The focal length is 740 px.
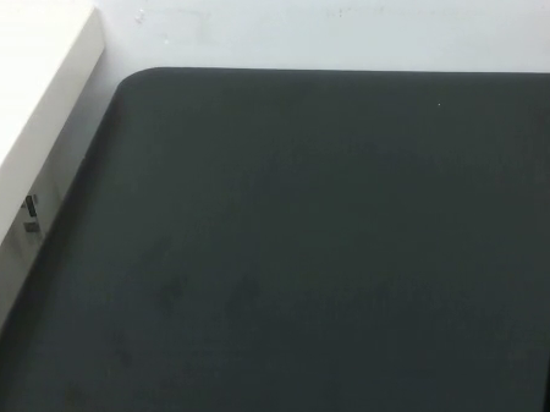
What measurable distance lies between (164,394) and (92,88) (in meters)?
0.31

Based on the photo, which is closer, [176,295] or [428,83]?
[176,295]

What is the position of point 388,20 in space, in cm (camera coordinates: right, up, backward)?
(8.2, 13.5, -53.1)

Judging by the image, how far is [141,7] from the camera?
0.55m

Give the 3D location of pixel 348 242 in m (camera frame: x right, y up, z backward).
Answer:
(0.041, -0.021, -0.411)

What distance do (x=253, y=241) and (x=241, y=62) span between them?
0.650 feet

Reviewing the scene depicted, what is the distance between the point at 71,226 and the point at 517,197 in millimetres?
261

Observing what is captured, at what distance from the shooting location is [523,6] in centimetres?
51.5

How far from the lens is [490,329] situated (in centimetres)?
36.0

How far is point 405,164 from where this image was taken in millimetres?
464

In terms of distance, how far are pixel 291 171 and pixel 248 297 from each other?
0.11 metres

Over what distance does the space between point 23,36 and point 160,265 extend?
219mm

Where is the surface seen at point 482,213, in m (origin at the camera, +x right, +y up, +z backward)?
(0.121, -0.004, -0.425)

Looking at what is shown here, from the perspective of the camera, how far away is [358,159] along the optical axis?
1.541ft

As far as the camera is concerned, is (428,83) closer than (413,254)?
No

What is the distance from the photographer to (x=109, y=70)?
0.58 meters

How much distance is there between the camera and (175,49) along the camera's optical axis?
0.56m

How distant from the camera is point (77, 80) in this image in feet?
1.69

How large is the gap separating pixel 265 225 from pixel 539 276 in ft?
0.50

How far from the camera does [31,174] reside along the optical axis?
436 mm

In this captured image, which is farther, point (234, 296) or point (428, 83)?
point (428, 83)
